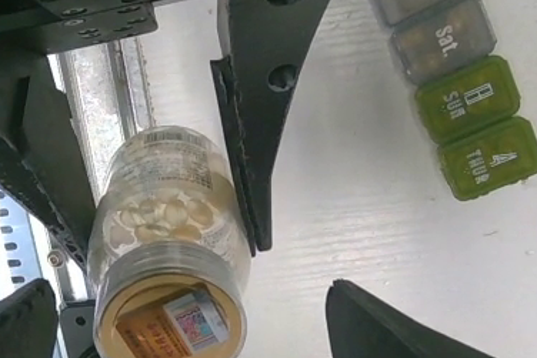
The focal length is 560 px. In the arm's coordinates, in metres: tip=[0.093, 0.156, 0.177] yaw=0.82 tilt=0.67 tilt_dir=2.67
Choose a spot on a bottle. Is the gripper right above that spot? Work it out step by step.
Bottle: pixel (167, 256)
Spot straight below the gripper: (192, 289)
Offset right in the image ≈ -0.005 m
Offset up in the image ≈ 0.012 m
Image right, in the arm's axes = (cos(yaw), sin(yaw)) = (cos(0.82), sin(0.82)) = (0.682, 0.731)
Image up, in the arm's axes = (-sin(yaw), cos(yaw)) = (-0.731, 0.682)
Move = offset right × image right + offset up × image up = -0.005 × (0.682, 0.731) + 0.012 × (-0.731, 0.682) = (-0.012, 0.005) m
New position = tip + move = (0.093, 0.156) + (-0.012, 0.005) = (0.081, 0.161) m
Distance to move = √((-0.012)² + 0.005²) = 0.013 m
Lined up (within 0.02 m)? 0.013 < 0.02, so yes
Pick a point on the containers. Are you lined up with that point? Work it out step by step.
Containers: pixel (453, 56)
Spot straight below the gripper: (192, 289)
Offset right in the image ≈ 0.088 m
Offset up in the image ≈ 0.067 m
Image right, in the arm's axes = (cos(yaw), sin(yaw)) = (cos(0.82), sin(0.82)) = (0.682, 0.731)
Image up, in the arm's axes = (-sin(yaw), cos(yaw)) = (-0.731, 0.682)
Move = offset right × image right + offset up × image up = 0.088 × (0.682, 0.731) + 0.067 × (-0.731, 0.682) = (0.011, 0.110) m
New position = tip + move = (0.093, 0.156) + (0.011, 0.110) = (0.104, 0.266) m
Distance to move = √(0.011² + 0.110²) = 0.111 m
Lined up (within 0.02 m)? 0.111 ≥ 0.02, so no
